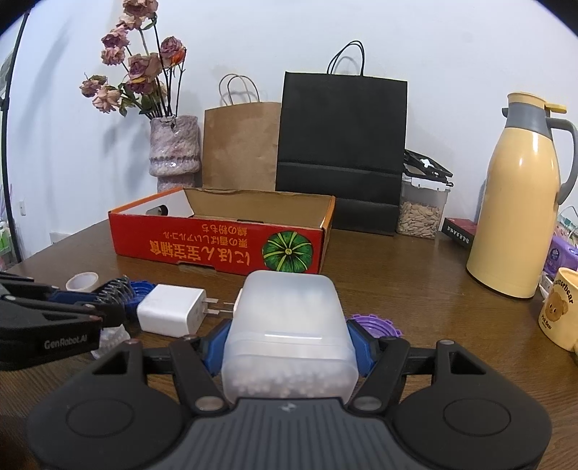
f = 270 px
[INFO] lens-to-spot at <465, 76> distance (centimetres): 43
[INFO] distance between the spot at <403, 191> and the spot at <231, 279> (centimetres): 38
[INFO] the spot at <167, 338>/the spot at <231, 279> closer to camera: spot at <167, 338>
